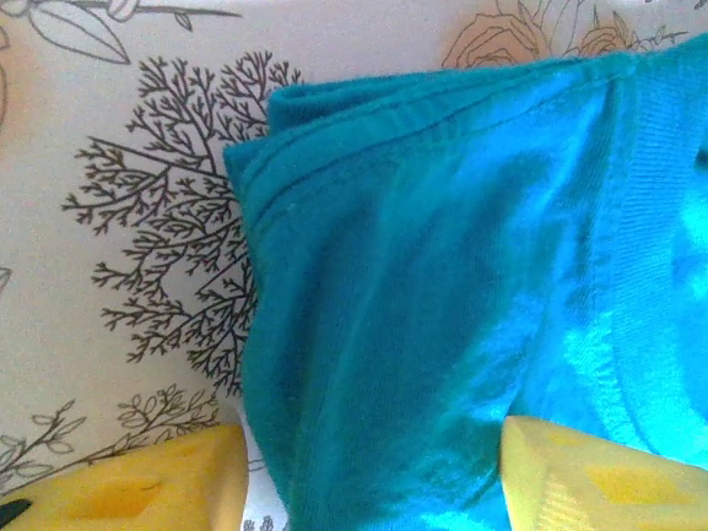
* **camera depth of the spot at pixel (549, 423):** 0.085 meters.
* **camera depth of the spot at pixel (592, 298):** 0.100 meters.
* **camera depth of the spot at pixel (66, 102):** 0.067 meters.
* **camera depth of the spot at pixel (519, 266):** 0.094 meters.
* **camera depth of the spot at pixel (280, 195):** 0.074 meters.
